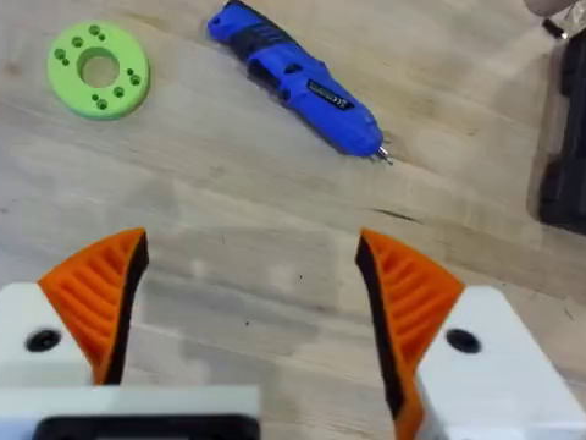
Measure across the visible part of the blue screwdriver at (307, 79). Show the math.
Physical span ≈ 5.5 cm
Opposite edges: (285, 105), (322, 62)
Span in the image = √((322 - 285)² + (105 - 62)²) = 57 px
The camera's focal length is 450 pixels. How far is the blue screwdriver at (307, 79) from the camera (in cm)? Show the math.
Depth = focal length · physical span / span in the image = 450 · 5.5 / 57 = 43.4 cm
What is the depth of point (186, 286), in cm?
45.3
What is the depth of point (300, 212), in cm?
48.1
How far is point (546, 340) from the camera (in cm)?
53.4
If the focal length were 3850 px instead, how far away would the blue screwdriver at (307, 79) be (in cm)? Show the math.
Depth = focal length · physical span / span in the image = 3850 · 5.5 / 57 = 371.5 cm
